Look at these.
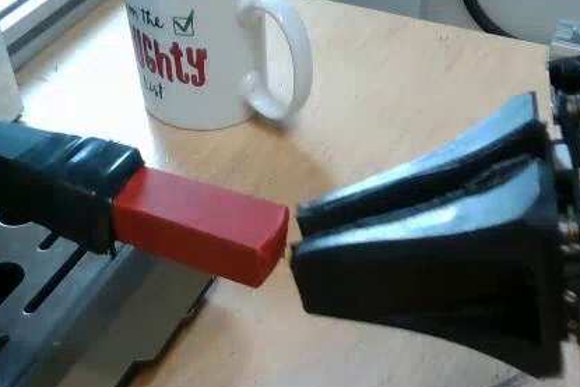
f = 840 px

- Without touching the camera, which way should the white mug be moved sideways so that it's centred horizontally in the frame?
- right
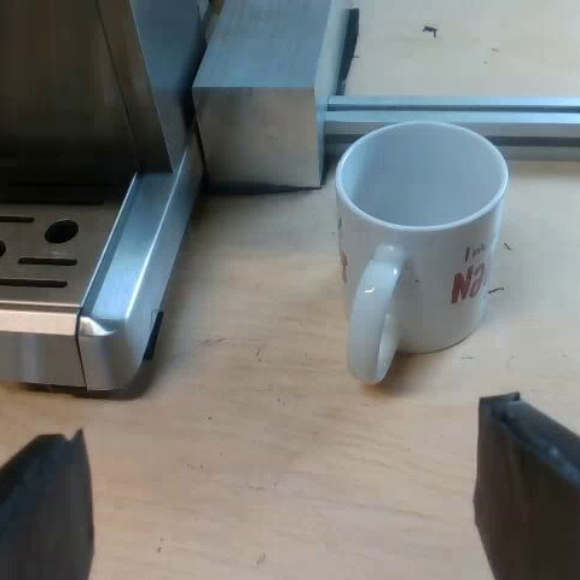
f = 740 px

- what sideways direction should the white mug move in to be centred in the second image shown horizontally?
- left
